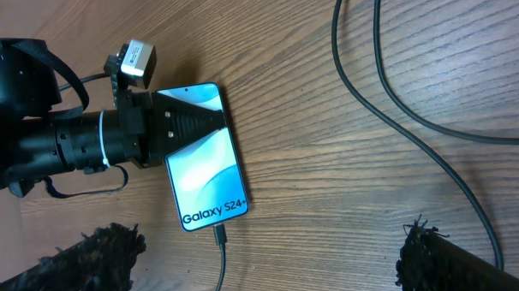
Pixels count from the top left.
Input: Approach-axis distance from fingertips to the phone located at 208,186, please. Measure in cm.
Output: 18.6
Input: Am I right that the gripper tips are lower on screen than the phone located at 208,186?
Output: yes
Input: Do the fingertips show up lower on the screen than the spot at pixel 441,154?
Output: yes
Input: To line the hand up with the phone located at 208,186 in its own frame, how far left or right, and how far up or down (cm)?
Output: 7.1 to the left, 10.5 down
